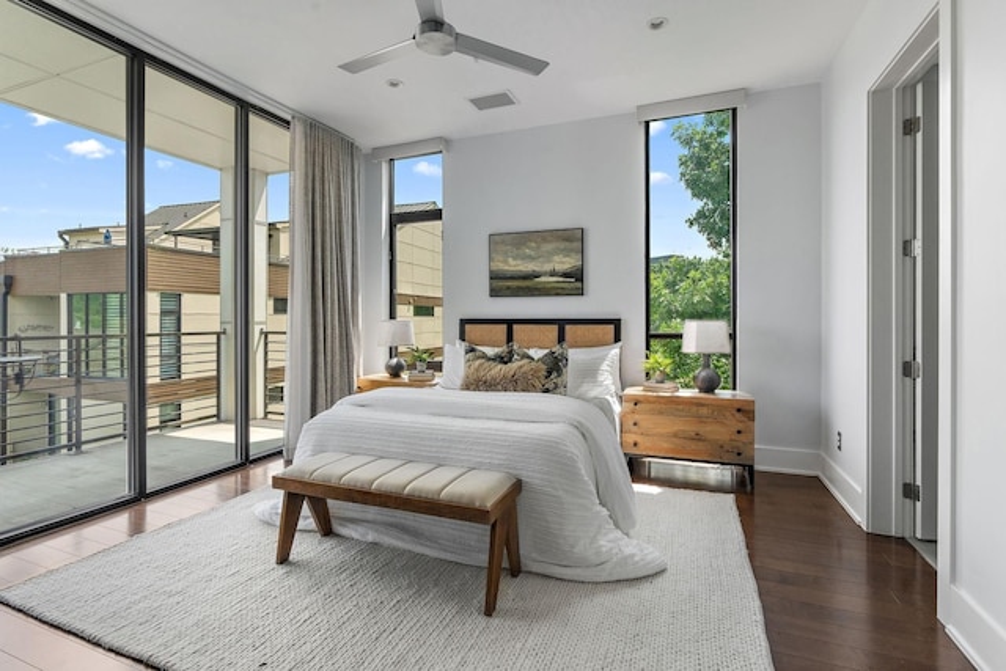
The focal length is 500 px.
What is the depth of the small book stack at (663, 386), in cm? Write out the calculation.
Edge pixels: (642, 387), (679, 387)
Physical size ≈ 27.8 cm
Apparent size = 679 - 642 = 37 px
Distance from the camera = focal length * physical size / apparent size = 500 * 27.8 / 37 = 375.7 cm
